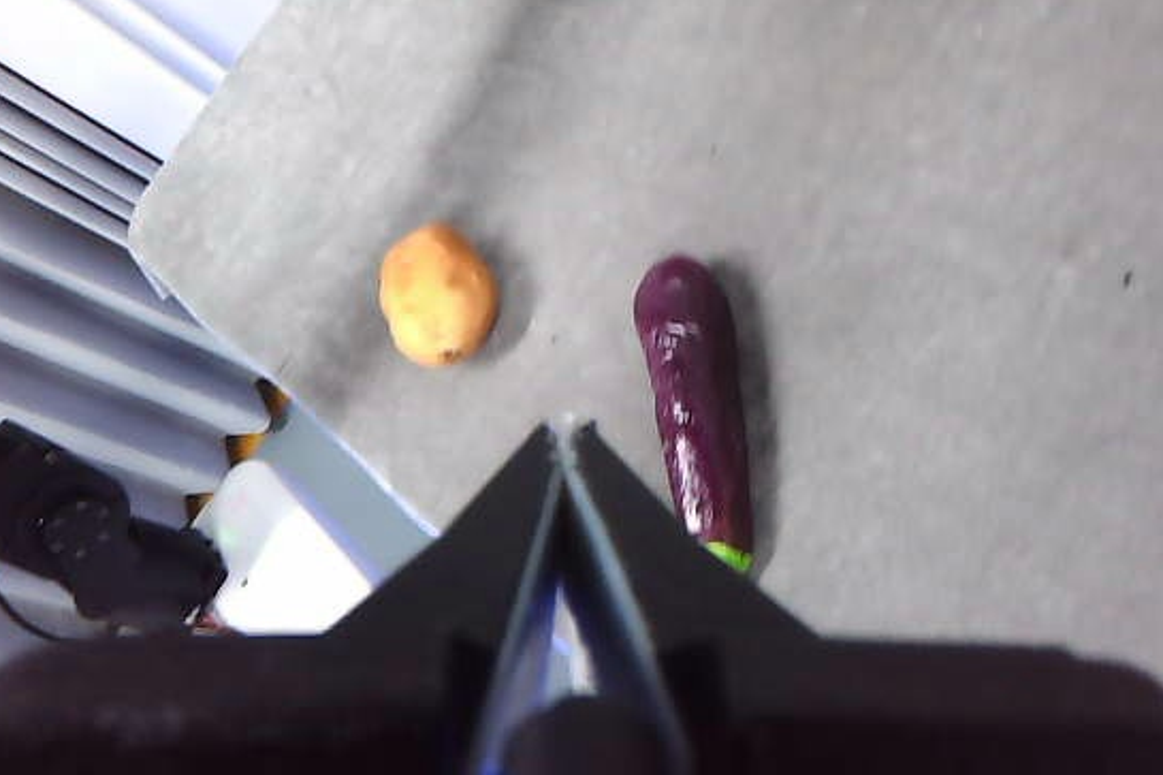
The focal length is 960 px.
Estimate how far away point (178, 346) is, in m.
1.723
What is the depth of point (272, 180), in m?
0.767
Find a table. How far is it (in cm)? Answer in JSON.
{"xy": [940, 220], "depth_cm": 43.0}
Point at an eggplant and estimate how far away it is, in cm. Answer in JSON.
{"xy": [694, 402], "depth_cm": 42.3}
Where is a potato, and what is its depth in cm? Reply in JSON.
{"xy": [438, 293], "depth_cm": 52.3}
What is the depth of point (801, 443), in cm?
42.1
